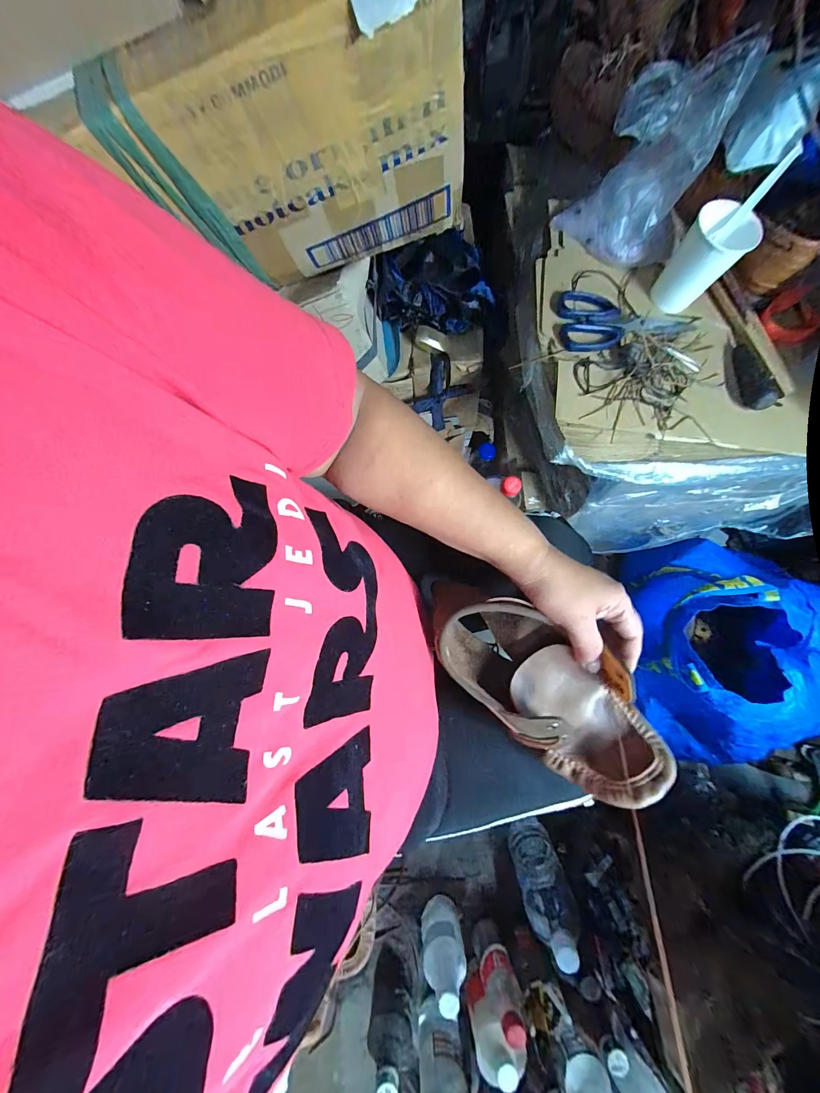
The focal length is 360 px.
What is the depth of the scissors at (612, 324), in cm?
44.4
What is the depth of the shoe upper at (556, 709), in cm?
31.6
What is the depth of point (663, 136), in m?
0.35
